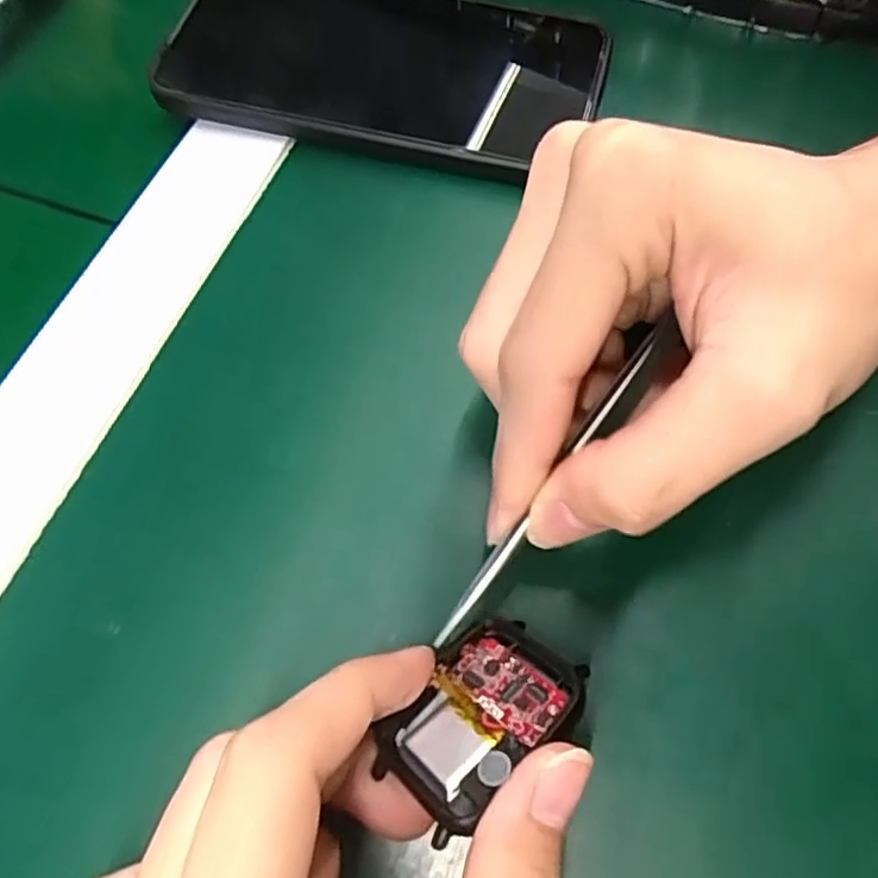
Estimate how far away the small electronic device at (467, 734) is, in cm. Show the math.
Opposite edges: (431, 819), (588, 666)
Actual size ~ 5.2 cm
Apparent size = sqrt((588 - 431)**2 + (819 - 666)**2) = 219 px
Focal length ~ 700 px
Depth = focal length * actual size / apparent size = 700 * 5.2 / 219 = 16.6 cm
